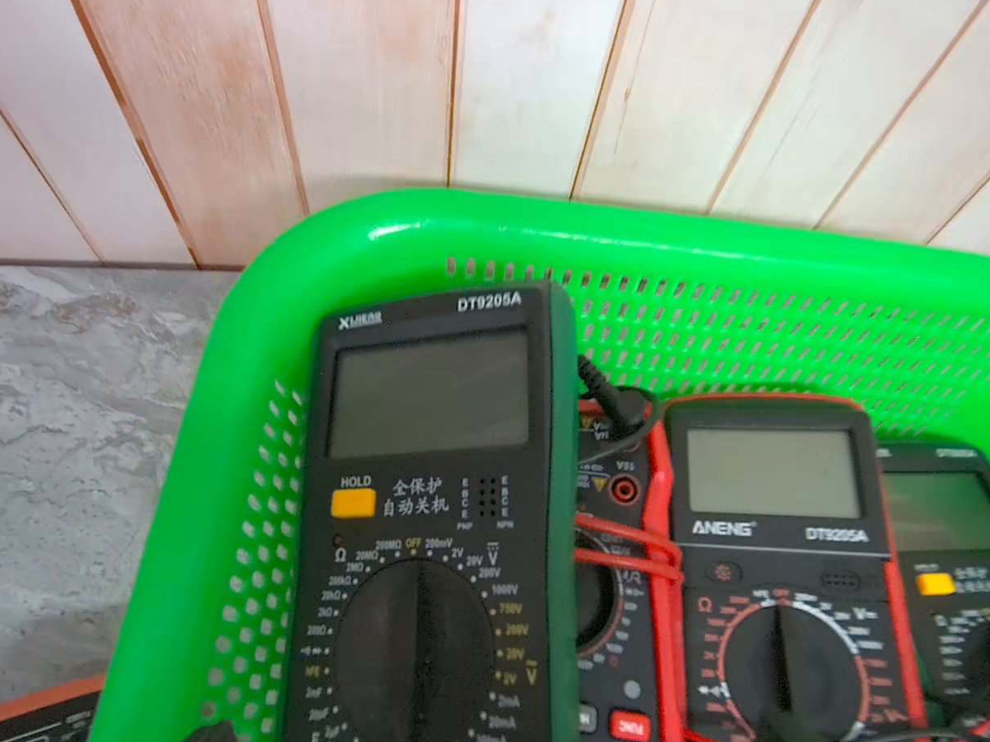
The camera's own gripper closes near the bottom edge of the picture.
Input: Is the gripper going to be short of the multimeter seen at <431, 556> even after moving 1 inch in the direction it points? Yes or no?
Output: Yes
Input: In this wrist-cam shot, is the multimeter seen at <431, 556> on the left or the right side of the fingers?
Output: Left
